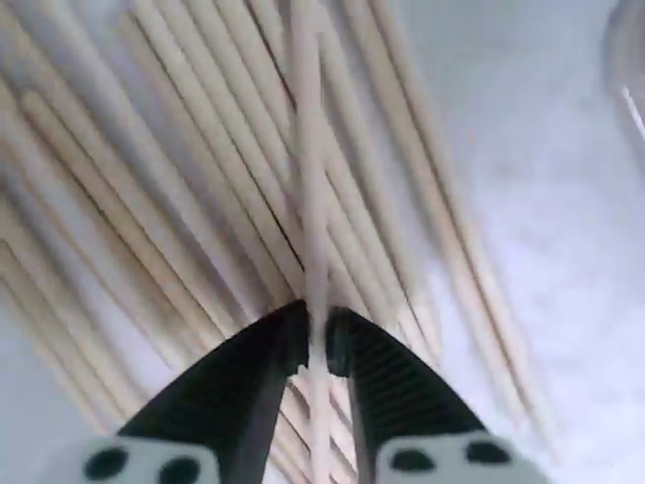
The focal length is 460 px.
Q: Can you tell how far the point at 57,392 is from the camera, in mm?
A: 134mm
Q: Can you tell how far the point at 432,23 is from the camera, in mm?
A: 109mm
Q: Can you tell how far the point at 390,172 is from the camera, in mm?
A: 122mm
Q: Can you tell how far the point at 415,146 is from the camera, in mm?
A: 120mm
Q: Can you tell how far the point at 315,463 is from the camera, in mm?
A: 145mm
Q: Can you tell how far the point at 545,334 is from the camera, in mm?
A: 144mm
